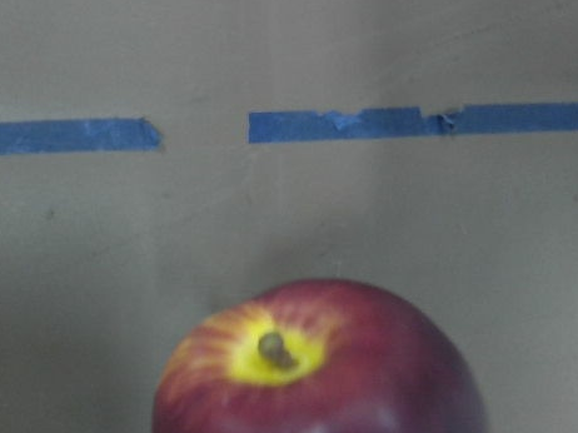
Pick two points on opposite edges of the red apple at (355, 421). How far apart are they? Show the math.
True size ≈ 11.8 cm
Edge pixels: (153, 421), (483, 421)
Size in pixels = 483 − 153 = 330 px
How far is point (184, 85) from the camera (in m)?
0.184
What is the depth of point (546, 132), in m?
0.204
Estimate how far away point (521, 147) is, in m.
0.204
